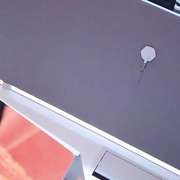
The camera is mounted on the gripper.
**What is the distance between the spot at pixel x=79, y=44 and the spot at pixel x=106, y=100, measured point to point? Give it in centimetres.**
It comes to 14.2 cm.

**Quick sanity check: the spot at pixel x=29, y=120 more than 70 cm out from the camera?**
no

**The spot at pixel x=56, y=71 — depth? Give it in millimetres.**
Its depth is about 662 mm.

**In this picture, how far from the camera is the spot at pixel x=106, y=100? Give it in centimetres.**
63.9 cm or so.

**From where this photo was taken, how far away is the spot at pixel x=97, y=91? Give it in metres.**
Around 0.639 m.

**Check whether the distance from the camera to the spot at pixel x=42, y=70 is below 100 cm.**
yes

